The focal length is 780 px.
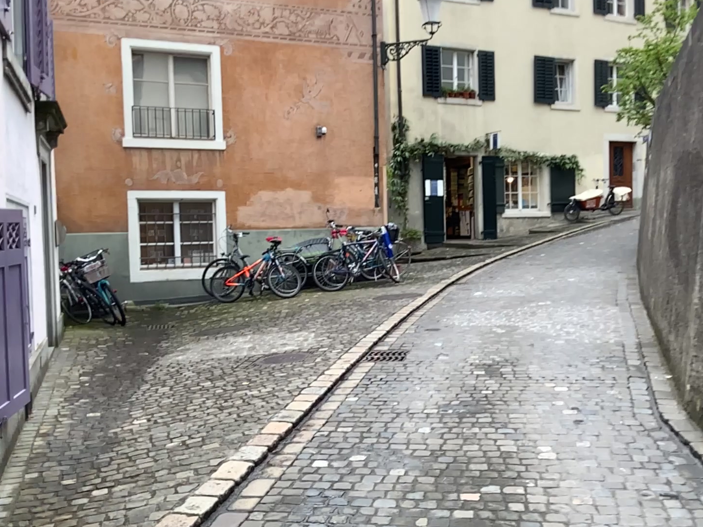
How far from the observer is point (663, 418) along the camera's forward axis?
465 cm

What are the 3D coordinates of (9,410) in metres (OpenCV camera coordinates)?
(-1.75, 0.75, 4.07)

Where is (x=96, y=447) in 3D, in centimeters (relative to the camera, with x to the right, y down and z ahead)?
(-149, 108, 464)

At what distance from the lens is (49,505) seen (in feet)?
12.0

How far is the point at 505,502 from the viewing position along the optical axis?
11.5 feet

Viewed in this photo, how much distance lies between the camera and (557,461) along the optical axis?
3983 mm

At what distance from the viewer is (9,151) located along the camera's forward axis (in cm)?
455

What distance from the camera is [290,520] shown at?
340cm

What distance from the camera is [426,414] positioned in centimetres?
494

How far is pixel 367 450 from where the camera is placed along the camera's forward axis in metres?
4.29

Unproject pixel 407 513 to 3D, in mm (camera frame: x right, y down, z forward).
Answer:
(249, 1102, 3437)

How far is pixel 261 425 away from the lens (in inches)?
188
